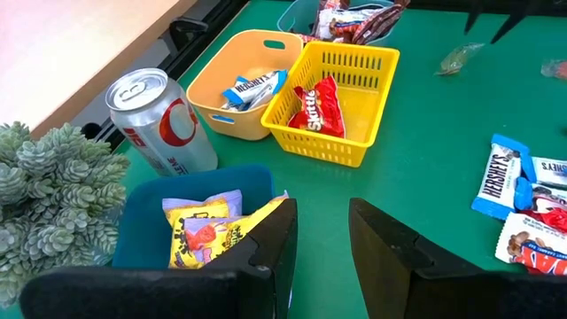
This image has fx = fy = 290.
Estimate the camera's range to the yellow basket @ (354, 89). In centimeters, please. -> 37.9
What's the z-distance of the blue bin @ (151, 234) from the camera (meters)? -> 0.255
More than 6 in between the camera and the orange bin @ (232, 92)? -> Yes
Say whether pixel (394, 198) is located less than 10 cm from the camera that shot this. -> No
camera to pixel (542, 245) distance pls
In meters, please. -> 0.216
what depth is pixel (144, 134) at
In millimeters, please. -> 241
